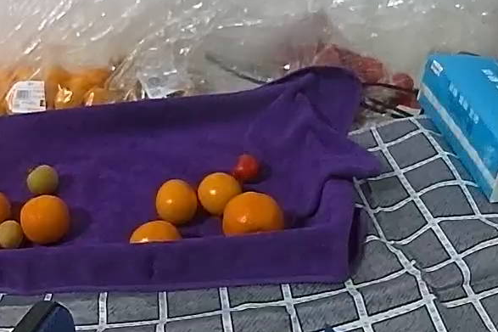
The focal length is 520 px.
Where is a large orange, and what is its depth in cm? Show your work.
Location: (253, 211)
Endpoints: (222, 216), (280, 208)
Span in the image = √((280 − 222)² + (216 − 208)²) = 59 px
True span ≈ 4.1 cm
Distance from the camera = focal length × true span ÷ span in the image = 520 × 4.1 ÷ 59 = 36.1 cm
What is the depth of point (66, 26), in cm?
53.7
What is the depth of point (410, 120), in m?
0.493
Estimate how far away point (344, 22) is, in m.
0.598
